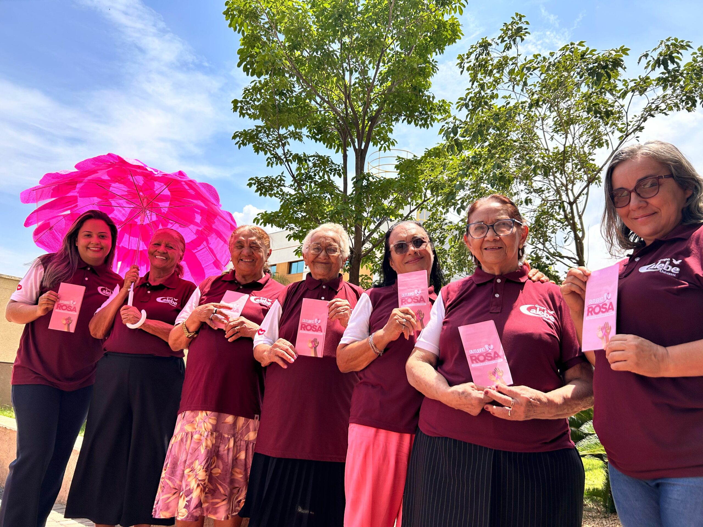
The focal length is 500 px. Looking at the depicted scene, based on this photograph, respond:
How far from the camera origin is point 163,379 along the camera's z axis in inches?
151

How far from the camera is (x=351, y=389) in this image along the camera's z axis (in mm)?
3311

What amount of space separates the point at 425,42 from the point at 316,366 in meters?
7.07

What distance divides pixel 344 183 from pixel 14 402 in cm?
645

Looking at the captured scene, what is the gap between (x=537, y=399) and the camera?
2096mm

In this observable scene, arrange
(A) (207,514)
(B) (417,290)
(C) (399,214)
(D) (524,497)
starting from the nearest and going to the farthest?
(D) (524,497), (B) (417,290), (A) (207,514), (C) (399,214)

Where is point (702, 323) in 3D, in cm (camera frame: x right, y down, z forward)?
(128, 22, 183)

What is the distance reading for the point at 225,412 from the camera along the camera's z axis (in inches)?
134

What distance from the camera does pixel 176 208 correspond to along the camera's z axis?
14.8ft

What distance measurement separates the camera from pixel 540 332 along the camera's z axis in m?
2.29

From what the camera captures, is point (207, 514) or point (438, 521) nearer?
point (438, 521)

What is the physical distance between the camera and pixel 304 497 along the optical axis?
3.05 meters

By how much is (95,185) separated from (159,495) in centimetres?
266

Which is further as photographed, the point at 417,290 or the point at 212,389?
the point at 212,389

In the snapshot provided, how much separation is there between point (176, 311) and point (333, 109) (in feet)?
20.6

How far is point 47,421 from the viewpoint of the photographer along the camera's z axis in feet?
12.5

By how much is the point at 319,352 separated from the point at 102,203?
2.77 metres

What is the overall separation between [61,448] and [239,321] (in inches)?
75.8

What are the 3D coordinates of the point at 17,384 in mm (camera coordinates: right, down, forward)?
(-2569, 932, 3852)

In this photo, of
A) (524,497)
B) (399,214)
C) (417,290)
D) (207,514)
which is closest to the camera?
(524,497)

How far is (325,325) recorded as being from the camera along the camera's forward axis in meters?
3.11

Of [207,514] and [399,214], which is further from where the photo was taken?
[399,214]

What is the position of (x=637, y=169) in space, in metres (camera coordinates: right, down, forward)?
(1.21, -0.40, 2.11)
